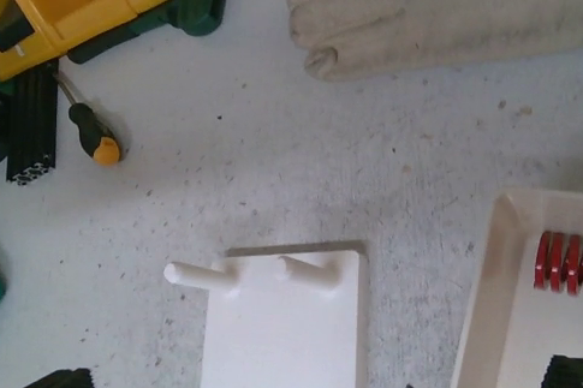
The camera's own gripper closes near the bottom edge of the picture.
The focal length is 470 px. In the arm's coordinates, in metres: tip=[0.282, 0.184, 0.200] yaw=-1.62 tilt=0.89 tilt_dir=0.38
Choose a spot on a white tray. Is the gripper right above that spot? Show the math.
White tray: at (489, 360)
Spot straight below the gripper: (444, 382)
Error right in the image ≈ 0.013 m
Error up in the image ≈ 0.010 m
Image right, in the arm's axes = (cos(yaw), sin(yaw)) = (cos(-1.62), sin(-1.62)) = (-0.049, -0.999)
Image up, in the arm's axes = (-sin(yaw), cos(yaw)) = (0.999, -0.049)
Move = error right × image right + error up × image up = 0.013 × (-0.049, -0.999) + 0.010 × (0.999, -0.049) = (0.009, -0.013) m
New position = tip + move = (0.282, 0.184) + (0.009, -0.013) = (0.291, 0.171) m
Length of the move = √(0.009² + (-0.013)²) = 0.016 m
Lined up (within 0.02 m)? 0.016 < 0.02, so yes
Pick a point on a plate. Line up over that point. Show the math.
Plate: at (286, 374)
Spot straight below the gripper: (444, 382)
Error right in the image ≈ -0.113 m
Error up in the image ≈ 0.004 m
Image right, in the arm's axes = (cos(yaw), sin(yaw)) = (cos(-1.62), sin(-1.62)) = (-0.049, -0.999)
Image up, in the arm's axes = (-sin(yaw), cos(yaw)) = (0.999, -0.049)
Move = error right × image right + error up × image up = -0.113 × (-0.049, -0.999) + 0.004 × (0.999, -0.049) = (0.010, 0.113) m
New position = tip + move = (0.282, 0.184) + (0.010, 0.113) = (0.292, 0.297) m
Length of the move = √(0.010² + 0.113²) = 0.113 m
Lined up before moving (within 0.02 m)? 0.113 ≥ 0.02, so no
